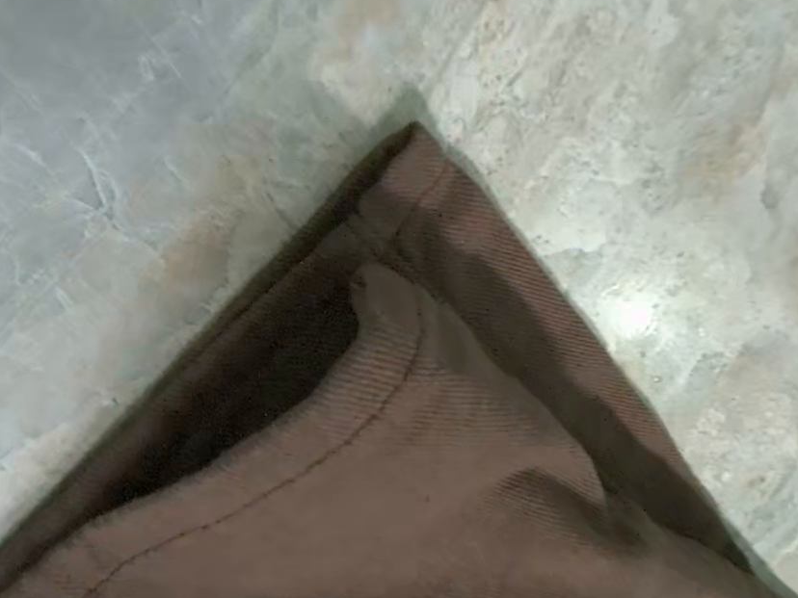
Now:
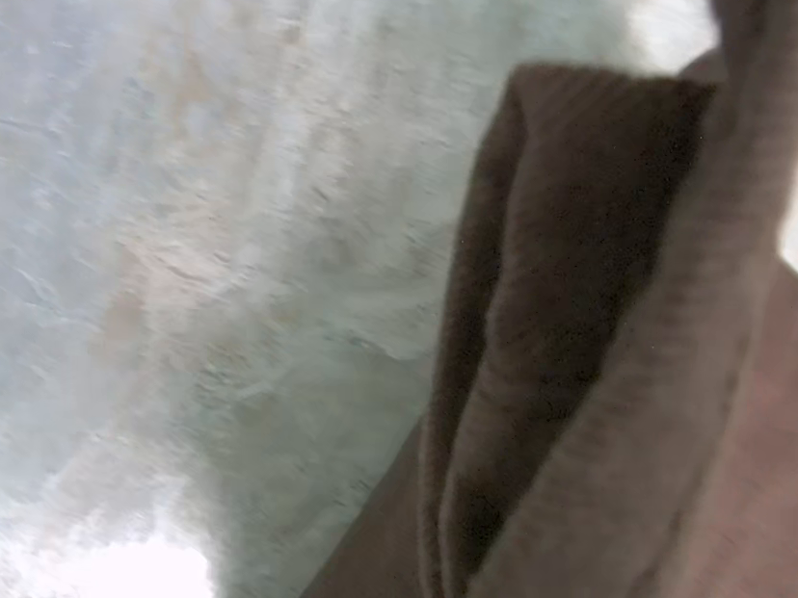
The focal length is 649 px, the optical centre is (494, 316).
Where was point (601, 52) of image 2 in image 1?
[738, 129]
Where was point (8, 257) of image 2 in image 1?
[72, 129]
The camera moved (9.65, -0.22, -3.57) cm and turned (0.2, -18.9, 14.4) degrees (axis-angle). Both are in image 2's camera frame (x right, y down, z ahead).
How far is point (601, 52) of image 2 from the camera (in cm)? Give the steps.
Same point in image 1: (738, 129)
Lens distortion: small, but non-square pixels can throw off triangulation
Depth ≈ 22.3 cm
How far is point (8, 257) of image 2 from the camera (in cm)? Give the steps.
Same point in image 1: (72, 129)
Lens distortion: small, but non-square pixels can throw off triangulation
Depth ≈ 18.8 cm
